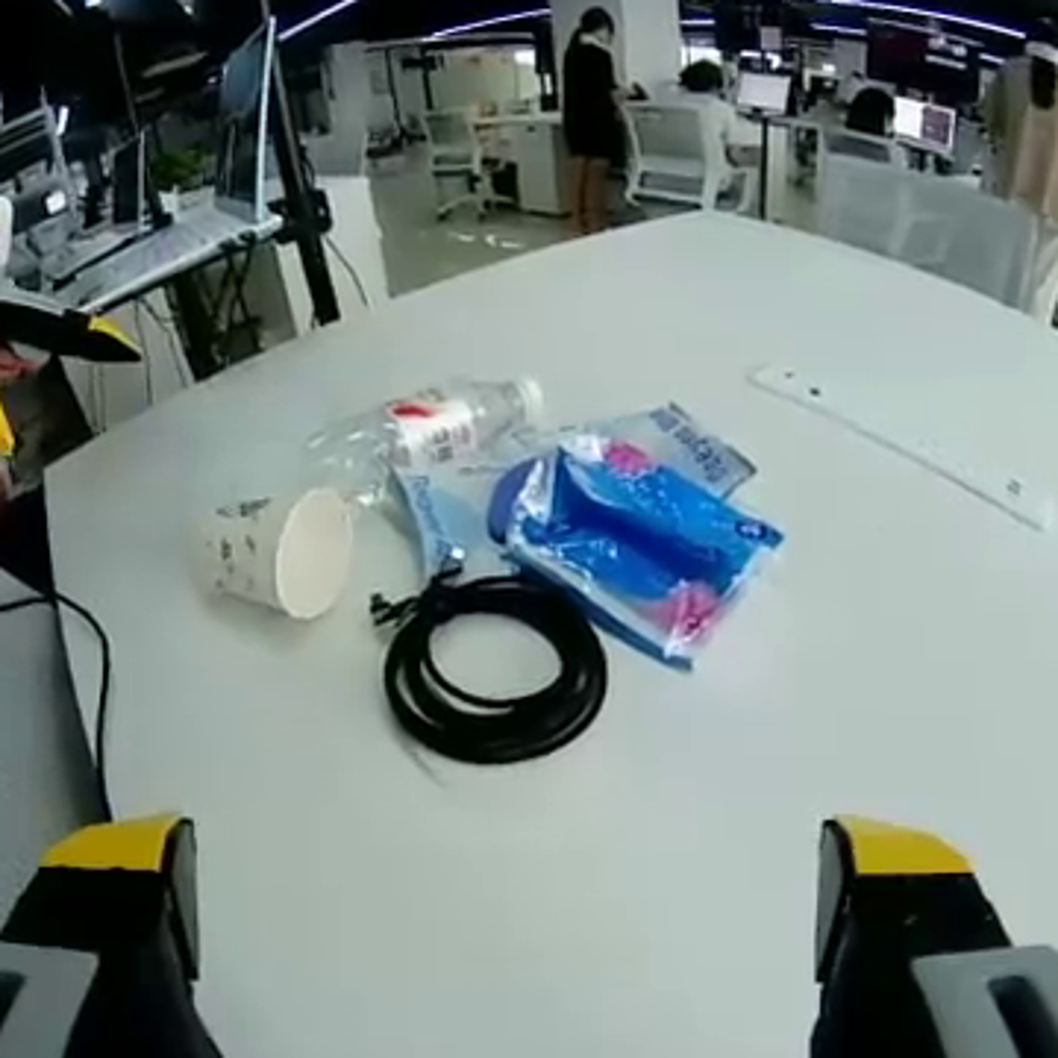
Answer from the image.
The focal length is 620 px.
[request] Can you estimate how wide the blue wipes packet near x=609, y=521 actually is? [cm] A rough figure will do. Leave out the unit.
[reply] 14
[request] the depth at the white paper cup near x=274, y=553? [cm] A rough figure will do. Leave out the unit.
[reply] 31
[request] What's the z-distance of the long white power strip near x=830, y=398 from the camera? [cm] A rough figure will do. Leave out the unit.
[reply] 47
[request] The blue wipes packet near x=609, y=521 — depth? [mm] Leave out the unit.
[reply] 337
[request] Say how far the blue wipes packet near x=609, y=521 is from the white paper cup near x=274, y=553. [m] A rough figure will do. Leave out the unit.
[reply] 0.18
